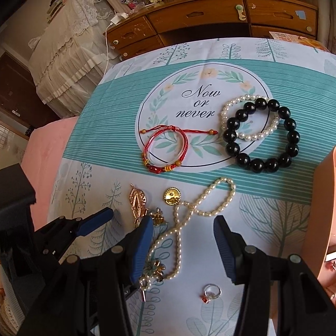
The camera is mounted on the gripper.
Operator: How far is the point at (278,135) from me, looking through this camera? A rough figure will do. Answer in a sentence.
Robot: The point at (278,135) appears at a camera distance of 142 mm.
Operator: How far does the point at (68,194) lie from the point of view of this shot? A rough figure will do. Answer in a sentence.
Robot: Relative to the camera, the point at (68,194) sits at a depth of 274 mm.
Operator: How far into the scene is the point at (172,276), counting from the camera? A rough figure will do. Answer in a sentence.
Robot: The depth at the point at (172,276) is 139 mm.
